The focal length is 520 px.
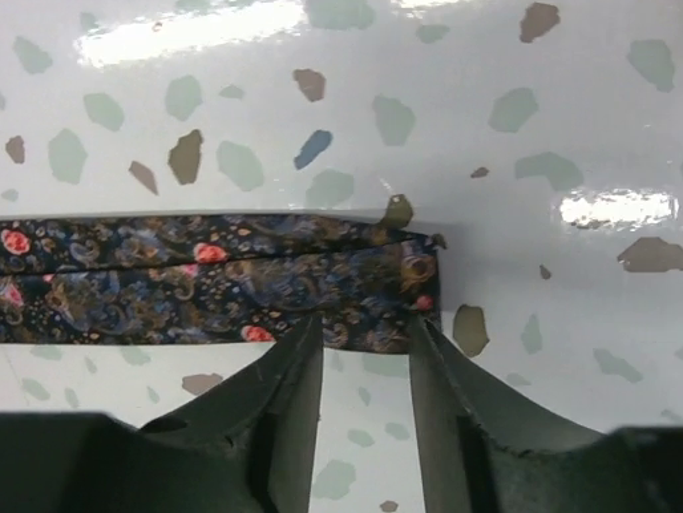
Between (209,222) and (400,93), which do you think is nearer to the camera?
(400,93)

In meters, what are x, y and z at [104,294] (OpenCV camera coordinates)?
(-0.092, 0.015, 0.207)

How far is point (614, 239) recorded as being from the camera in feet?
0.499

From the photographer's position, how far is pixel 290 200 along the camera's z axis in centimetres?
17.8

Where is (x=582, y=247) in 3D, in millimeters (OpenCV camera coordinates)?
(74, -3, 156)

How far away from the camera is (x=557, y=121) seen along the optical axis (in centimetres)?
14.5

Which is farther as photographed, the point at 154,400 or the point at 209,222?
the point at 154,400

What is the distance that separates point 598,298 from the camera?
6.30 inches

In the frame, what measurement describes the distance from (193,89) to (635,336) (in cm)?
16.3

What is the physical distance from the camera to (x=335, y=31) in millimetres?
153

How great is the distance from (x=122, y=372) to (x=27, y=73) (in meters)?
0.124

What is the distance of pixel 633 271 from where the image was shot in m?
0.154

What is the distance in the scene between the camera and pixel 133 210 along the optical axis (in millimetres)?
198

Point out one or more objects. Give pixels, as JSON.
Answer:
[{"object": "tie", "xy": [201, 287]}]

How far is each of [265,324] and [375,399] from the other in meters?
0.052

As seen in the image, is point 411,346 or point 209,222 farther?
point 209,222

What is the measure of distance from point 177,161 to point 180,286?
4.5cm

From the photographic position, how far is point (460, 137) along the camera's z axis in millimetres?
154
